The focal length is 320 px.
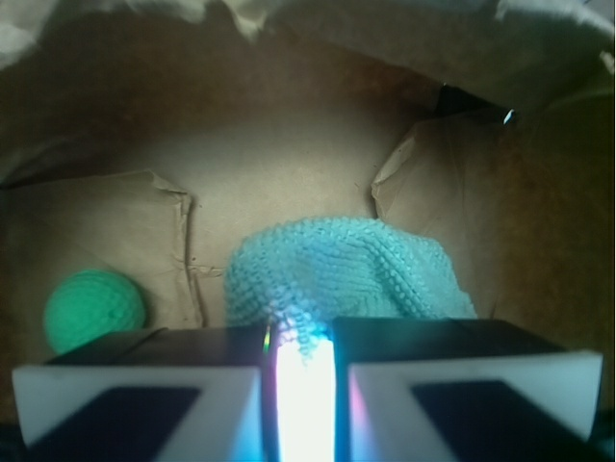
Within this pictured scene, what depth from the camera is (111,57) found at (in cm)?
8.8

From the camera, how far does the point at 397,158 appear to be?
0.490 ft

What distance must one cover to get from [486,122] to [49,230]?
0.204m

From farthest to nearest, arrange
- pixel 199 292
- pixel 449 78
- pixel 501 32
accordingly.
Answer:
pixel 199 292
pixel 449 78
pixel 501 32

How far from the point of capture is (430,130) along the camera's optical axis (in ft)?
0.499

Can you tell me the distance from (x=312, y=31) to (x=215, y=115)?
0.054m

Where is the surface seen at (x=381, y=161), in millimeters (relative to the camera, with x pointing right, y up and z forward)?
(42, 35, 148)

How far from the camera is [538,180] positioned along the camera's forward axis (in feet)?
0.428

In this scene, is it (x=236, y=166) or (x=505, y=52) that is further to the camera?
(x=236, y=166)

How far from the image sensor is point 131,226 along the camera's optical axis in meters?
0.133

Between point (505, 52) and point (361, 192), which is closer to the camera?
point (505, 52)

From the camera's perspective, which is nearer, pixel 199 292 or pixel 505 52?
pixel 505 52

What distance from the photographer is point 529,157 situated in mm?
132

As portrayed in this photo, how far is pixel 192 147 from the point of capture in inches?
5.29

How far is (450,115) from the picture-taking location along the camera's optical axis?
6.03 inches

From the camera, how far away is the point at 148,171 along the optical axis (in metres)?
0.133

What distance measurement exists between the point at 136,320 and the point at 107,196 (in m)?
0.054

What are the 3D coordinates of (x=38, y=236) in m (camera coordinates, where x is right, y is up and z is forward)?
(-0.109, 0.000, 0.130)

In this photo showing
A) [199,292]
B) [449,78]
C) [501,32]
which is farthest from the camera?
[199,292]

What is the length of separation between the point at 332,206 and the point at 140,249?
8.6cm

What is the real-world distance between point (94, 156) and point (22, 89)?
4.2cm

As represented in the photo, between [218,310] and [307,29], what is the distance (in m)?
0.111

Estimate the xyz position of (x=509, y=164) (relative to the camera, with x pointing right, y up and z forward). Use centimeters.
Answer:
(10.0, 3.3, 14.1)
